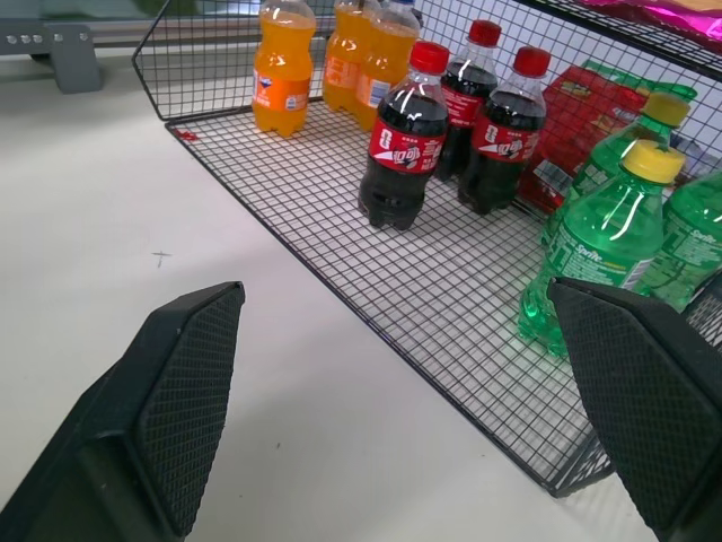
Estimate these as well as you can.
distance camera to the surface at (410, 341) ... 32.9 cm
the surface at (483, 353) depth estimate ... 33.6 cm
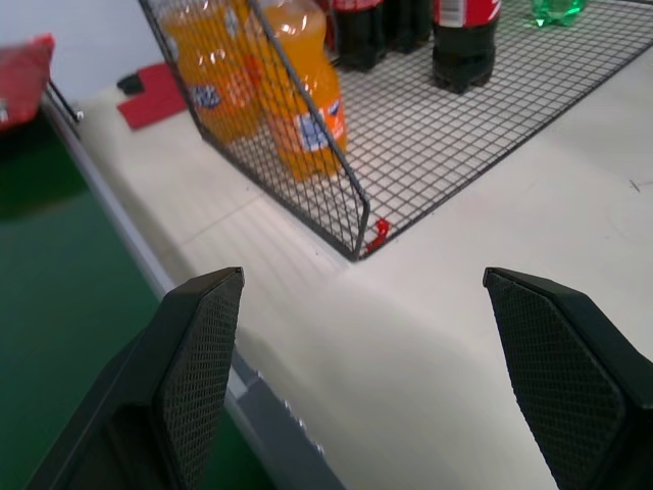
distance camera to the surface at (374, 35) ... 42.6 cm
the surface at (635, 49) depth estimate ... 39.2 cm
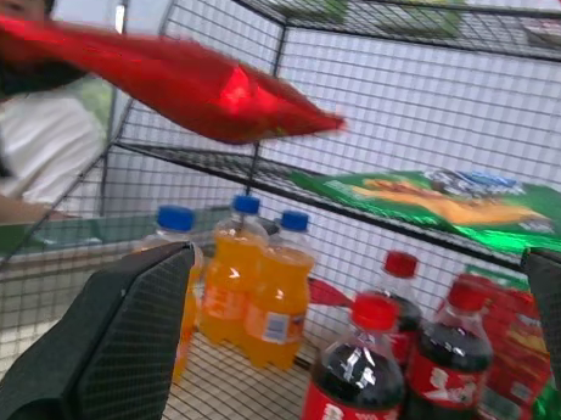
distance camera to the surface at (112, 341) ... 6.6 cm
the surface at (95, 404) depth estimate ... 6.2 cm
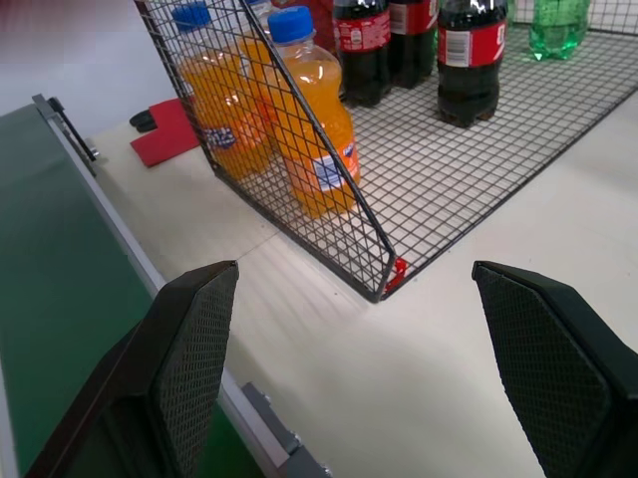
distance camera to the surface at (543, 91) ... 42.2 cm
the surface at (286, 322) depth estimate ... 27.5 cm
